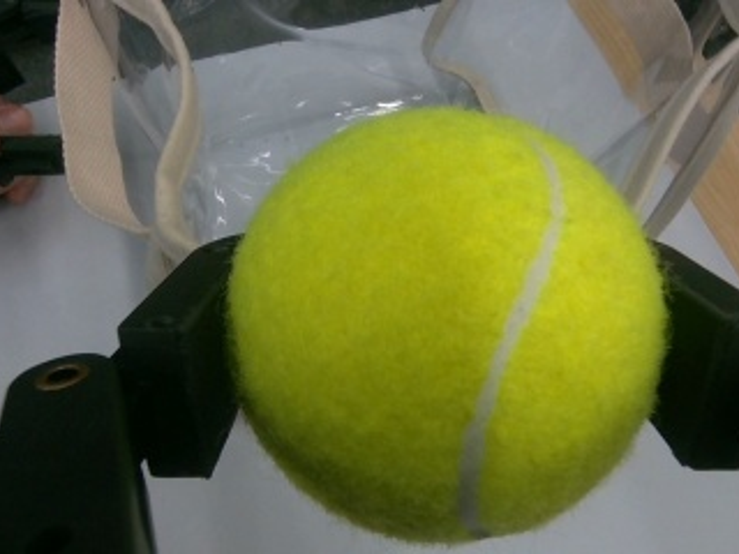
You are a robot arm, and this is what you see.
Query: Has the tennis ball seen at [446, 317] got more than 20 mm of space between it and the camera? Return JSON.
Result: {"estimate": true}
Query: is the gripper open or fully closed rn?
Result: It's not fully closed; the jaws are apart with a ball between them.
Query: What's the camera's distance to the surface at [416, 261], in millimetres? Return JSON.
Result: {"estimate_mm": 61}
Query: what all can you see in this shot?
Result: A tennis ball, black gripper jaws, a clear plastic bag with beige straps, a white surface, and part of a hand at the left edge.
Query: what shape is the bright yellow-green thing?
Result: It's round, like a sphere.
